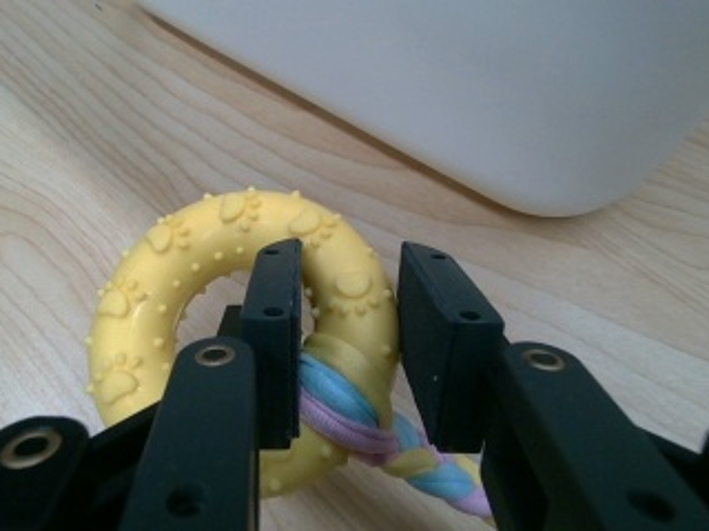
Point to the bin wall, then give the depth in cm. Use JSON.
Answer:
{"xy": [508, 100], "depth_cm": 13.2}

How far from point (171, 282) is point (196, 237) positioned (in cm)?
1.2

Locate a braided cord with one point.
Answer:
(375,436)

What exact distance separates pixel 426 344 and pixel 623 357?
0.316ft

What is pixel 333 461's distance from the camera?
9.0 centimetres

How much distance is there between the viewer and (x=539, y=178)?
0.492 feet

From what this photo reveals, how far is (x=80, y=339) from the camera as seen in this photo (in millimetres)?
149

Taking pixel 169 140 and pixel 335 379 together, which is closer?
pixel 335 379

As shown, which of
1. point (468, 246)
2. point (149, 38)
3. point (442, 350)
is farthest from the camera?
point (149, 38)

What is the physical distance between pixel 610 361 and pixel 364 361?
95 mm

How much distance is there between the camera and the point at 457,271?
0.09 metres

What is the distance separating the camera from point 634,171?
14.8cm

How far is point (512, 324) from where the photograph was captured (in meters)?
0.16

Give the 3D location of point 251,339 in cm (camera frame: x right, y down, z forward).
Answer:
(-1.6, 1.2, 7.4)

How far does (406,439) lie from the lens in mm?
96

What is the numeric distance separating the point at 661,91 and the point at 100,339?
0.453ft

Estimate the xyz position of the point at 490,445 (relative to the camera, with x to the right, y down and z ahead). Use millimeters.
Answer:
(21, 29, 79)

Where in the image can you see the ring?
(209,288)

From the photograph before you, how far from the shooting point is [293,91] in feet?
0.62

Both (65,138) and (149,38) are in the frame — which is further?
(149,38)
